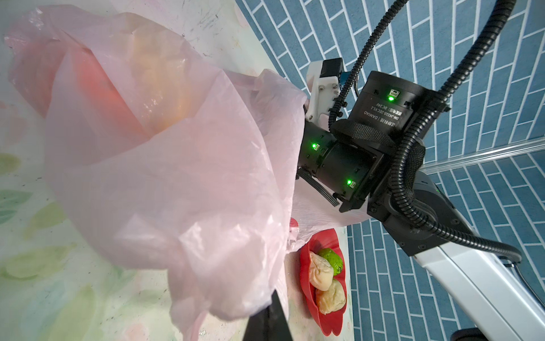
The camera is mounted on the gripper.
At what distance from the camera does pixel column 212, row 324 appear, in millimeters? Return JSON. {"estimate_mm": 259}
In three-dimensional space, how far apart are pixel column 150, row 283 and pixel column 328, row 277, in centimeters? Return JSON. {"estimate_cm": 37.9}
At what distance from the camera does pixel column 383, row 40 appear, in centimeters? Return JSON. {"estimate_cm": 52.1}
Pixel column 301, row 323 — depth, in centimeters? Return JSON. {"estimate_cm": 43.3}
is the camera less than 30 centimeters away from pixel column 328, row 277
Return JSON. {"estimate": false}
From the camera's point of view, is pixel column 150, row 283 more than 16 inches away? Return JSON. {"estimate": false}
